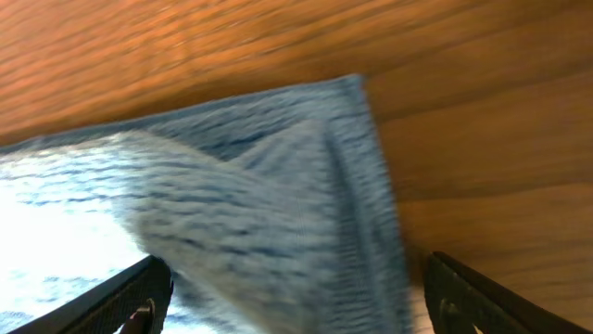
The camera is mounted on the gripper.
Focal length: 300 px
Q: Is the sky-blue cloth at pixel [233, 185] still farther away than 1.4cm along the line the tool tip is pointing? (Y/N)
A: Y
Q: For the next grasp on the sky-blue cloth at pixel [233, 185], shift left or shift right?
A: left
